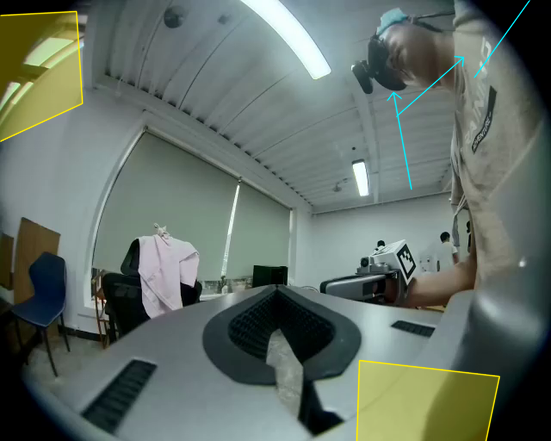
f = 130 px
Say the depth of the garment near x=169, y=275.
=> 1.4 feet
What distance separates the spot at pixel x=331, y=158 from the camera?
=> 7.0 feet
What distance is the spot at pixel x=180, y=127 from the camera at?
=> 4.4 feet
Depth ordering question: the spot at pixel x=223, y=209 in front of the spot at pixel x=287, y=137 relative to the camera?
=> no
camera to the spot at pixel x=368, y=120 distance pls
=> 3.9 feet
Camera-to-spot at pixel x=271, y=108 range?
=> 4.5 feet
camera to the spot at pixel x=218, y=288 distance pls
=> 6.0 feet
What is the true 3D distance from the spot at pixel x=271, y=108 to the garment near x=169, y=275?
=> 6.4 feet
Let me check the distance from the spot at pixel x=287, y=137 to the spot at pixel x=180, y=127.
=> 5.2 feet
